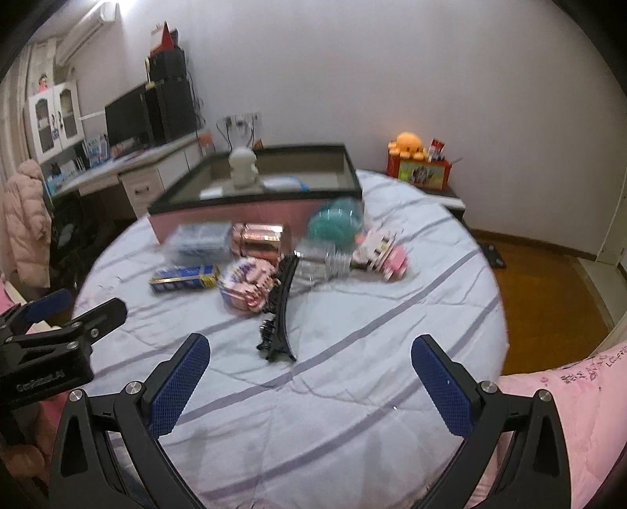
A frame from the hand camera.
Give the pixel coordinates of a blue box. (183, 277)
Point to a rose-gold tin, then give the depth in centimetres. (261, 238), 23 cm
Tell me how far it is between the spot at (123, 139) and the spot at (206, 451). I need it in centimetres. Close to 190 cm.
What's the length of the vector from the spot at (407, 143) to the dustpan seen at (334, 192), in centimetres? I don't see any dustpan in this image.
